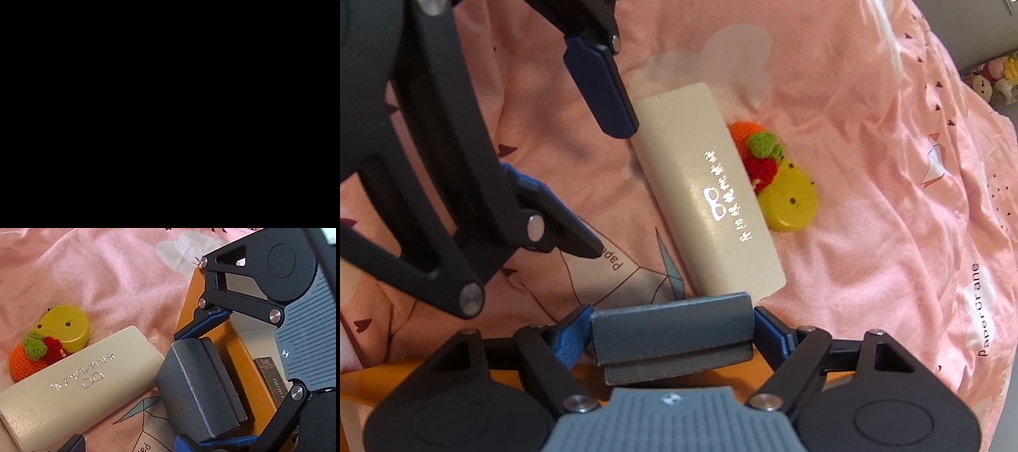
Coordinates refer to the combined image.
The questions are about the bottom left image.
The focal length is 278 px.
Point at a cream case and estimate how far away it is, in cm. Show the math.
Position in the image: (77, 386)
Edge pixels: (64, 358), (101, 421)
Size in pixels = √((101 - 64)² + (421 - 358)²) = 73 px
Physical size ≈ 6.2 cm
Distance = focal length · physical size / size in pixels = 278 · 6.2 / 73 = 23.6 cm
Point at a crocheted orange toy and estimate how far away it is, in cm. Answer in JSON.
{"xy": [29, 356], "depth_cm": 22.9}
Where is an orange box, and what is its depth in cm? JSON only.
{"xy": [241, 356], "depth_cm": 19.6}
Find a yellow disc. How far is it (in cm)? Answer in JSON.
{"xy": [66, 329], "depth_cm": 27.2}
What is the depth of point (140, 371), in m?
0.254
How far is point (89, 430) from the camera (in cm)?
23.6
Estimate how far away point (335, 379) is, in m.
0.098
